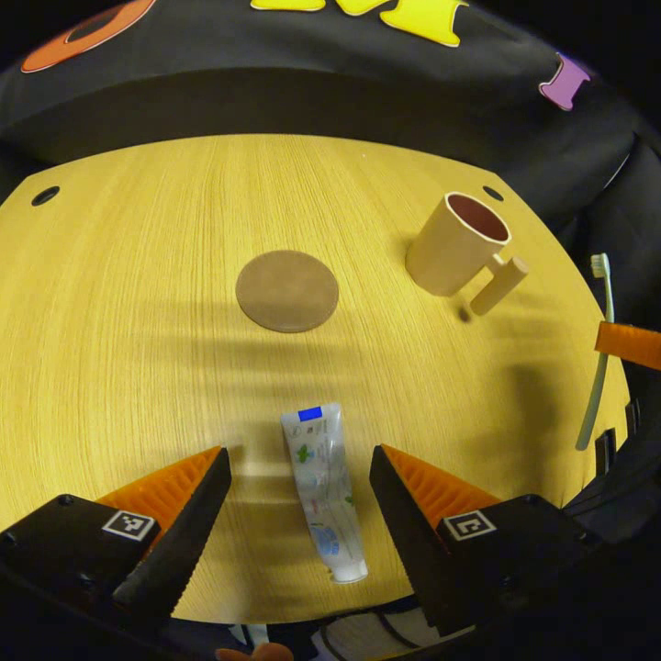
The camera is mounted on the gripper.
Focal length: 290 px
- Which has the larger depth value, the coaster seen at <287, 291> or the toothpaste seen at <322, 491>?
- The coaster
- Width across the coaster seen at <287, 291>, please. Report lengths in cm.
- 8.9 centimeters
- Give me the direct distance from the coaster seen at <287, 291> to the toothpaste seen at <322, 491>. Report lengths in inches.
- 7.1 inches
